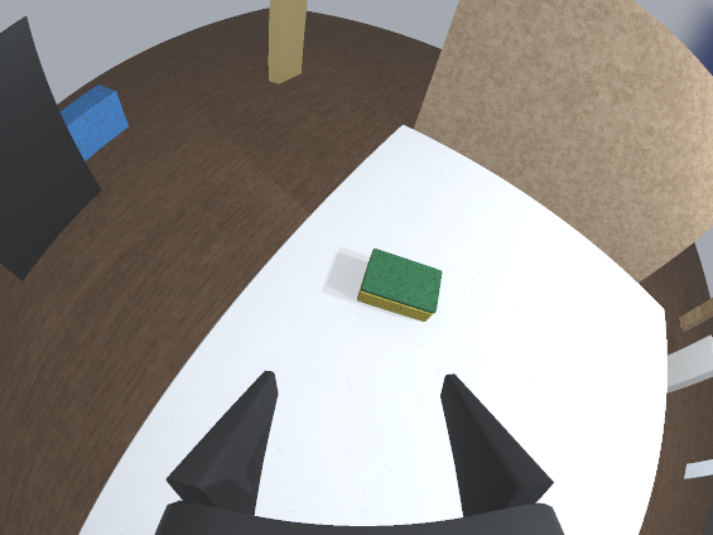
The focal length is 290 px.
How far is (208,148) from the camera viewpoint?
162.6 centimetres

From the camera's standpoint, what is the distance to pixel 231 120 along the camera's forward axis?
5.893 ft

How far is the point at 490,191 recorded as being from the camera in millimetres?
494

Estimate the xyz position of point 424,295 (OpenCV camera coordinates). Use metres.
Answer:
(0.077, 0.032, 0.325)

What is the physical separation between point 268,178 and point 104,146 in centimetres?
153.2

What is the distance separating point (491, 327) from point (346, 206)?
265 millimetres

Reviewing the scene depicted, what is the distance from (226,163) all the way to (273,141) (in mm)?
340

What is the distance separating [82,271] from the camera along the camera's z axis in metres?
1.089

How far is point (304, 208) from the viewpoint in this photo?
4.866 feet

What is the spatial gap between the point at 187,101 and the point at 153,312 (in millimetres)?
1843

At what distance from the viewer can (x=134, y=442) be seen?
21.9cm

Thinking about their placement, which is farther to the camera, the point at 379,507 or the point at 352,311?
the point at 352,311

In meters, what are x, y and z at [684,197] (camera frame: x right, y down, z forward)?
(0.783, -0.167, 0.362)

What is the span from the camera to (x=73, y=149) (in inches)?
39.66

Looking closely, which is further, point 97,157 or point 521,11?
point 97,157

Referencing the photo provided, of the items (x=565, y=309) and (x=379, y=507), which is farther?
(x=565, y=309)

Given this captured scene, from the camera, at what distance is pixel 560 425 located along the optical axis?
0.965ft

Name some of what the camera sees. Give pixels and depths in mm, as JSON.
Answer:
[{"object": "sponge", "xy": [400, 285], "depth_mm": 327}]
